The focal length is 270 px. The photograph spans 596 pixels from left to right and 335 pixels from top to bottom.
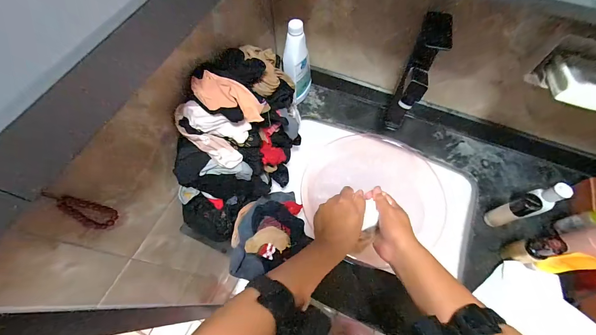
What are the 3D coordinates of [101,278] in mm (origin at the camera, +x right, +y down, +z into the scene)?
(-327, 185, 443)

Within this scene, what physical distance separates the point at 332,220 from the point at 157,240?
15.04 inches

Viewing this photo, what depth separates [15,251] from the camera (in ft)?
0.994

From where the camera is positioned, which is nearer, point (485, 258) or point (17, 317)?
point (17, 317)

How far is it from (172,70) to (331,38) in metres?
0.382

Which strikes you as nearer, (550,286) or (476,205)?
(550,286)

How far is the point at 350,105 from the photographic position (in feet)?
2.361

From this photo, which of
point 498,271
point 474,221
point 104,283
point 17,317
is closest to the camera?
point 17,317

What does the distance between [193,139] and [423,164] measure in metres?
0.514

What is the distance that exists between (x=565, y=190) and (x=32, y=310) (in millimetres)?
845

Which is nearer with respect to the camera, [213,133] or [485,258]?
[213,133]

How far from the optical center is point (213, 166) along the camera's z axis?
0.473 meters

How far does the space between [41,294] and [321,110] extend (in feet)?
2.094

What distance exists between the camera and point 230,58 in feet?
1.618

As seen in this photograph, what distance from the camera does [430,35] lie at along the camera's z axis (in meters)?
0.498

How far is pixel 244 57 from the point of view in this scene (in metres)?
0.502

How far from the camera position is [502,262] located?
52.3 cm

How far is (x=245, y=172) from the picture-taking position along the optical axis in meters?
0.485

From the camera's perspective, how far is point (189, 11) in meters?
0.426

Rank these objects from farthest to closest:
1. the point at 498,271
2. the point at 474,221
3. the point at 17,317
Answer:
1. the point at 474,221
2. the point at 498,271
3. the point at 17,317

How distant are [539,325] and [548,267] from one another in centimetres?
10.3

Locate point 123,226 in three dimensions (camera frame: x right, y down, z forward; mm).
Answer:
(-294, 99, 449)

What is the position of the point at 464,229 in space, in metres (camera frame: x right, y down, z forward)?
(0.364, 0.137, 0.585)
